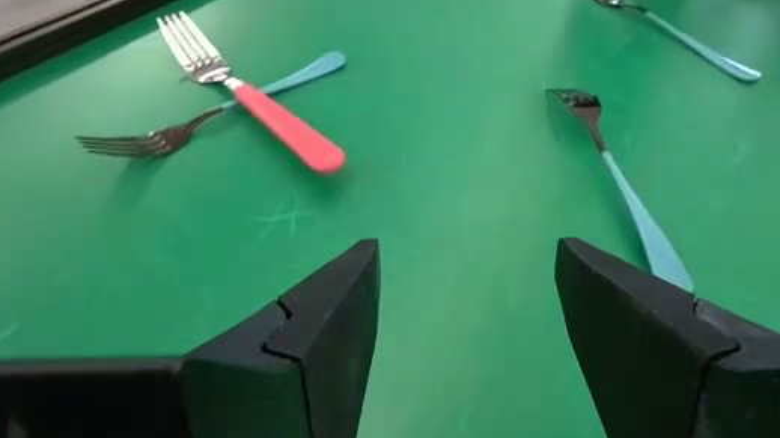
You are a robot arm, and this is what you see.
Prompt: Which way along the image's horizontal axis does the blue fork seen at (x=624, y=194) need to go to meet the red fork seen at (x=288, y=127)? Choose left or right.
a) left b) right
Response: a

Prompt: In screen terms, is the red fork seen at (x=288, y=127) up or down from the blue fork seen at (x=624, y=194)?
a) up b) down
Response: a

Prompt: Does pushing the gripper 0.4 metres ahead make its fingertips overshoot the blue fork seen at (x=624, y=194)?
a) No b) Yes
Response: b

